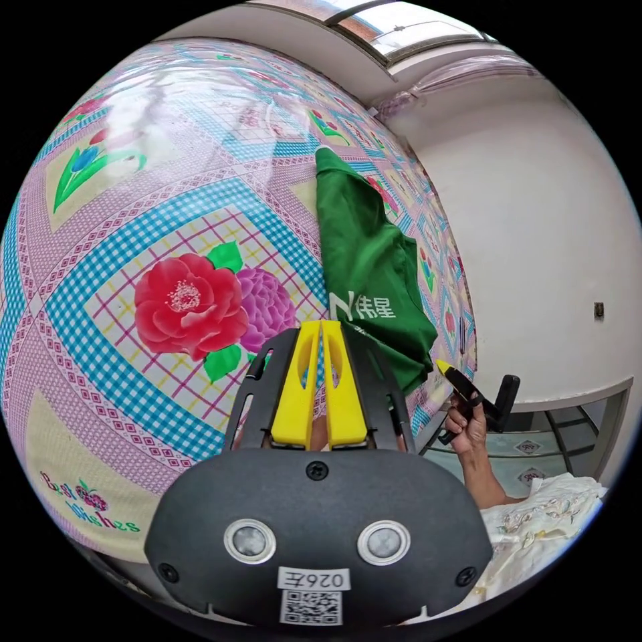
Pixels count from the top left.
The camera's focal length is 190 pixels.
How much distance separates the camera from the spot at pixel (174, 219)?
The depth is 13.4 centimetres.
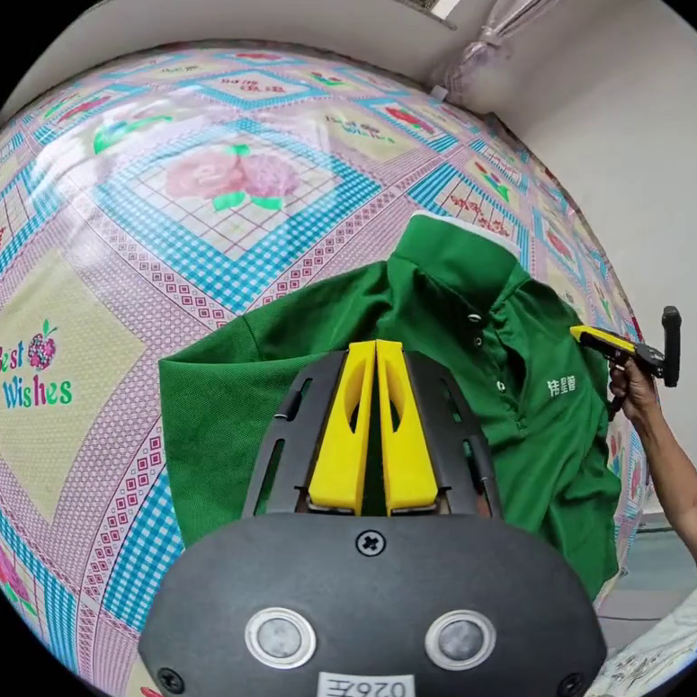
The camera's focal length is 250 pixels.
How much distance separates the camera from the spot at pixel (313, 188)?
The depth is 32.8 centimetres.
